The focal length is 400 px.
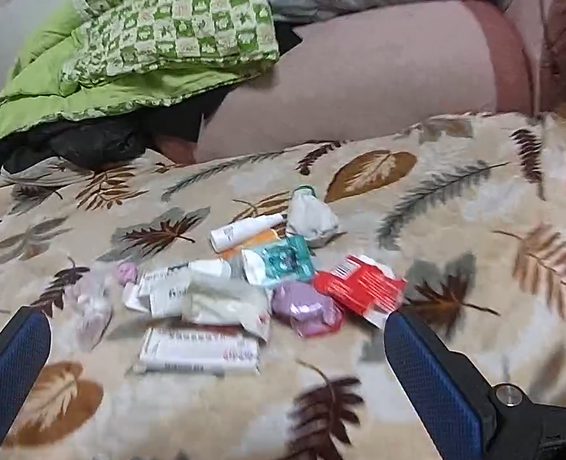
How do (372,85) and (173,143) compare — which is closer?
(372,85)

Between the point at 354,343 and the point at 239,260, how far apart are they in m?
0.156

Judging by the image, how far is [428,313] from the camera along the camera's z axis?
0.377 m

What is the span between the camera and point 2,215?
68.9cm

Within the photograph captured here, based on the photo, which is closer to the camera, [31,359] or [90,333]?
[31,359]

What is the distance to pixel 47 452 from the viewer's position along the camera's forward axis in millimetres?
287

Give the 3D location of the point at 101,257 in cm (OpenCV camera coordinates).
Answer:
(-26.3, 4.4, 53.7)

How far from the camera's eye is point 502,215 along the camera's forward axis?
0.446 metres

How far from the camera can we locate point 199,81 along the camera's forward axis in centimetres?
69.0

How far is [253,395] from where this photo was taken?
33.6 cm

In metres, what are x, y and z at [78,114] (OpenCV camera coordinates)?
(-0.401, -0.227, 0.683)

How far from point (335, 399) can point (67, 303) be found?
1.190 ft

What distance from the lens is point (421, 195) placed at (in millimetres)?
524

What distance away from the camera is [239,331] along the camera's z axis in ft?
1.236

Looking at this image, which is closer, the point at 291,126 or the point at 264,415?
the point at 264,415

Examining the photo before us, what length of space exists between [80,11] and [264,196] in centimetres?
66.1

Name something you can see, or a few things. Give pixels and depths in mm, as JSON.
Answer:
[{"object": "flat white carton", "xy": [199, 350], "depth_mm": 360}, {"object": "red wrapper", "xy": [359, 285], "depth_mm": 387}, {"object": "leaf-patterned blanket", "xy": [511, 257], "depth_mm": 397}, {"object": "white bottle", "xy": [244, 232], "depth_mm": 502}]

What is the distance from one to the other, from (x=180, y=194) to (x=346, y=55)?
399 mm
